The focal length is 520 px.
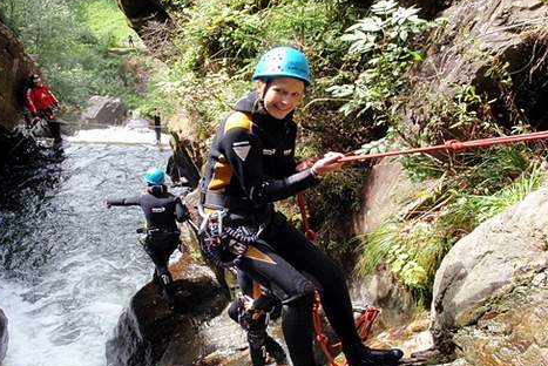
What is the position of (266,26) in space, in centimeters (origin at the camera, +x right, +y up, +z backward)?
(-10, 204, -685)

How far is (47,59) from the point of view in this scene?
21.7 m

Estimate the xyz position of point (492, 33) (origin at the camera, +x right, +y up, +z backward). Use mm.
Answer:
(1836, 1260, -4528)

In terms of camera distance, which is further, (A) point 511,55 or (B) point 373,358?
(A) point 511,55

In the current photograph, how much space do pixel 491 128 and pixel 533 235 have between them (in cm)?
164

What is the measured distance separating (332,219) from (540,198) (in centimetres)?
282

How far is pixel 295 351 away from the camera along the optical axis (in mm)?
3324

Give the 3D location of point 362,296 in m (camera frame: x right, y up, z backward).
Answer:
(0.84, -1.08, -5.00)

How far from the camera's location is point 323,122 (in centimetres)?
569

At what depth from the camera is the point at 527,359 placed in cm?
258

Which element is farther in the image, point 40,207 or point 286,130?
point 40,207

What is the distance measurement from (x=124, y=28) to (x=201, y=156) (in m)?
36.1

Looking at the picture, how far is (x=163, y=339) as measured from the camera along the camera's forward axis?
20.7 ft

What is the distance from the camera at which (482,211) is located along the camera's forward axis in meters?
3.88

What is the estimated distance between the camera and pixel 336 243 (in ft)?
18.2

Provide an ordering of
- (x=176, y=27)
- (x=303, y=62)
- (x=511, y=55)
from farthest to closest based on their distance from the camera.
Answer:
(x=176, y=27), (x=511, y=55), (x=303, y=62)

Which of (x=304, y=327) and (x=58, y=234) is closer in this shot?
(x=304, y=327)

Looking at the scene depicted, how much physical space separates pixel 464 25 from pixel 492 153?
1479mm

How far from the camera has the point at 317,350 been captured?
4.67 m

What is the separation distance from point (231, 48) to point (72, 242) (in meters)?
5.92

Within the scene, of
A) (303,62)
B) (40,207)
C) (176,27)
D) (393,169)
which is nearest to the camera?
(303,62)

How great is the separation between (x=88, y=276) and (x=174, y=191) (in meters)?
2.73

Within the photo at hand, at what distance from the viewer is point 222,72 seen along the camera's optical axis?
302 inches
